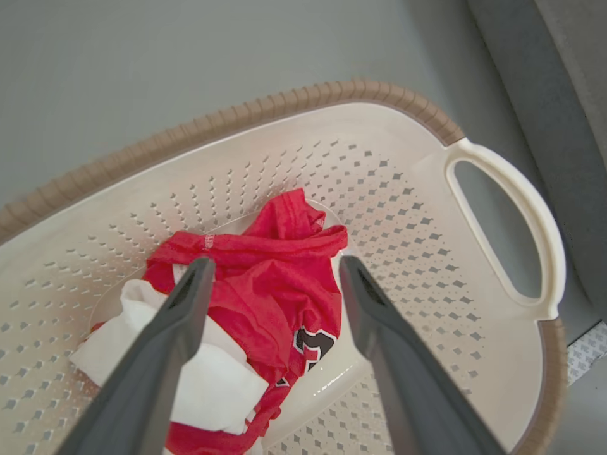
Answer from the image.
Input: How far from pixel 590,228 is the crumpled red garment at 270,291 (cm)? Answer in a sentence.
Output: That's roughly 33.2 centimeters.
Input: Give the depth of pixel 222,46 relative to the camera. Measure in cm. Tell me briefly.
Output: Estimated at 32.4 centimeters.
Input: Where along the depth axis is the crumpled red garment at 270,291, counting from the camera (cm)? Answer in a sentence.
Output: It's about 22.0 centimeters away.
